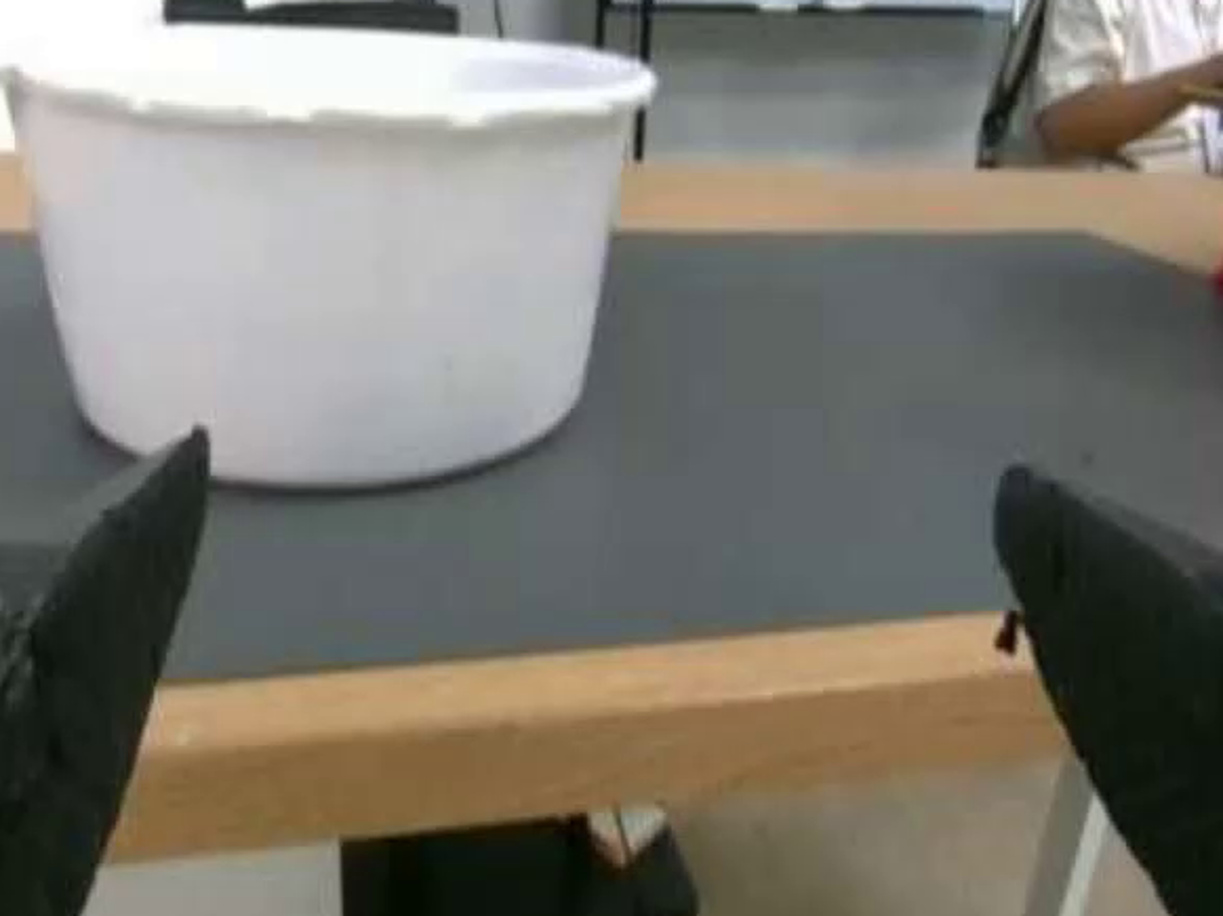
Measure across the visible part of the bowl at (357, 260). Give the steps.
Real size ≈ 18.6 cm
Endpoints: (41, 246), (605, 271)
Size in pixels = sqrt((605 - 41)^2 + (271 - 246)^2) = 565 px
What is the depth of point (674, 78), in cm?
306.3
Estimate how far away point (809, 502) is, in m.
0.34
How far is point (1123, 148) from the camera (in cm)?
189.3
